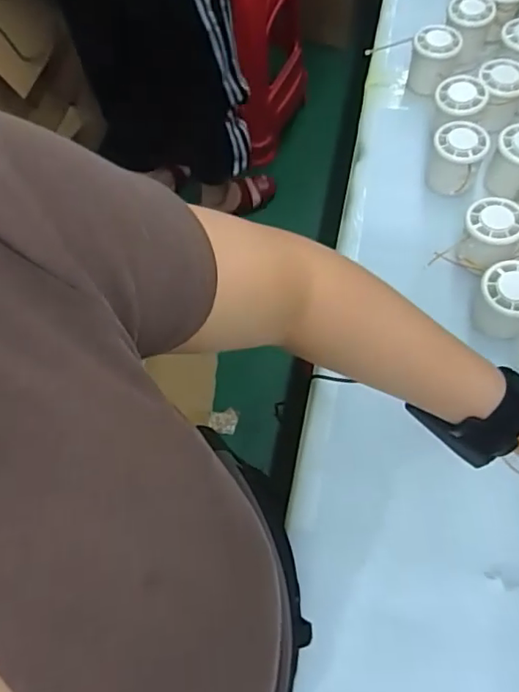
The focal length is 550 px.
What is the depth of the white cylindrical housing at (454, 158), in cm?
58.9
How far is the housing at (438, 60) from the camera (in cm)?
65.7
